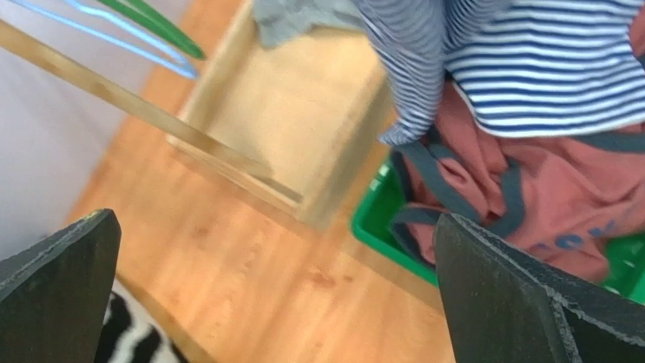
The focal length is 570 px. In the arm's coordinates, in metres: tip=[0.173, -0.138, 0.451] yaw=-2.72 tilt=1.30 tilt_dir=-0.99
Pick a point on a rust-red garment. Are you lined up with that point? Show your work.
Rust-red garment: at (562, 191)
Where the gripper would land if lowered straight down: (527, 338)
Offset right in the picture: about 0.057 m
Offset up in the picture: about 0.092 m
Picture right, in the arm's axes = (cos(yaw), sin(yaw)) = (cos(-2.72), sin(-2.72)) = (-0.912, -0.409)
Picture up, in the arm's axes = (-sin(yaw), cos(yaw)) = (0.409, -0.912)
Move = offset right * picture right + offset up * picture up = 0.057 * (-0.912, -0.409) + 0.092 * (0.409, -0.912) = (-0.014, -0.107) m
Target = tip + move = (0.173, -0.138) + (-0.014, -0.107) = (0.159, -0.245) m
Length of the move = sqrt((-0.014)^2 + (-0.107)^2) = 0.108 m
Lined up (within 0.02 m)? 0.108 >= 0.02, so no
